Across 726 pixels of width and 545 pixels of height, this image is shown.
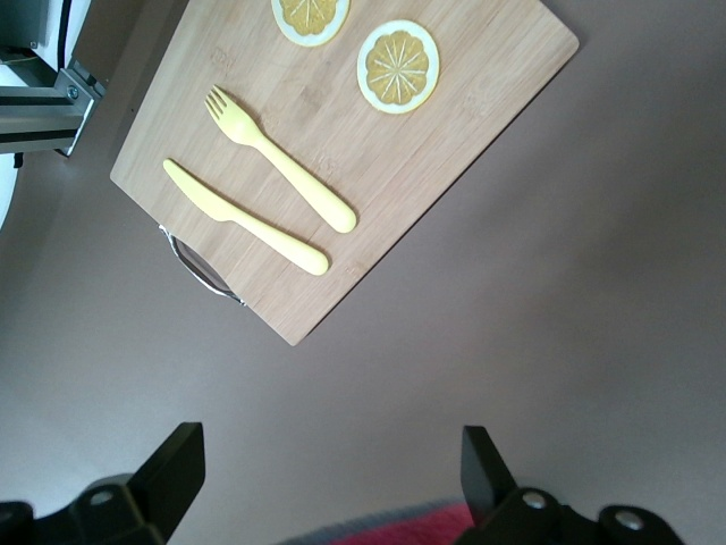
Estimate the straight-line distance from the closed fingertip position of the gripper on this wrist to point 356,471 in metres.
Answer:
0.340

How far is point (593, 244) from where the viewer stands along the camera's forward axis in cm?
32.2

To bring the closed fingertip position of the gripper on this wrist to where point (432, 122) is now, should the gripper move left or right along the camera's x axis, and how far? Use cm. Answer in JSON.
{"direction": "right", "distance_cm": 5.9}

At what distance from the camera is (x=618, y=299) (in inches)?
13.00

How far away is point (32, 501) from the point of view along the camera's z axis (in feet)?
2.279

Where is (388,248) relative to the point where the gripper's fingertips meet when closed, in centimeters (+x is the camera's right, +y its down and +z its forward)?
(2.9, -8.1, 19.4)

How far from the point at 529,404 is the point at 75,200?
1.604ft

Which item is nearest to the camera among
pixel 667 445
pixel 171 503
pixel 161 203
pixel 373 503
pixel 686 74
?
pixel 171 503

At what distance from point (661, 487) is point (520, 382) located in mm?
151

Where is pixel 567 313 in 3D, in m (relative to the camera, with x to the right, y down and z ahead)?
(0.160, 0.031, 0.346)

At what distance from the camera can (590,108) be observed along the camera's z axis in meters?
0.294

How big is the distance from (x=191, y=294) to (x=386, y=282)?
0.209 metres

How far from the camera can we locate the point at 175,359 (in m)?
0.489

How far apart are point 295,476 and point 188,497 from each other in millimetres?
397

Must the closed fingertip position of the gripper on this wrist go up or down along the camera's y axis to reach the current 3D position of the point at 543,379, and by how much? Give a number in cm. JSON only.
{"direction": "down", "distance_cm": 3.0}

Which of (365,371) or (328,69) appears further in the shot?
(365,371)

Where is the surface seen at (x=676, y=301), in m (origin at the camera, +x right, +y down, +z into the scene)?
(0.228, 0.020, 0.319)

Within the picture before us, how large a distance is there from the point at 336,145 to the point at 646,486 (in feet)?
1.279

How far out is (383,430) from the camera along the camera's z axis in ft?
1.437

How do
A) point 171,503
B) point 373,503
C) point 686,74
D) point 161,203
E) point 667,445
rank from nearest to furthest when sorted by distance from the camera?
point 171,503 → point 686,74 → point 667,445 → point 161,203 → point 373,503

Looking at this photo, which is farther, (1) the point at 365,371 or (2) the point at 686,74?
(1) the point at 365,371

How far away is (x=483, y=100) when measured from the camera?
0.300 meters

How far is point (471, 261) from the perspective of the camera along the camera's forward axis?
1.160ft

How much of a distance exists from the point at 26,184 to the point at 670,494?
0.692 meters

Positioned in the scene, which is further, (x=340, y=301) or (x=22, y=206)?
(x=22, y=206)

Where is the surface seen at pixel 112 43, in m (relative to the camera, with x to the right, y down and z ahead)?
(-0.222, -0.202, 0.381)

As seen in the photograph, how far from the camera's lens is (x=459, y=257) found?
0.355 meters
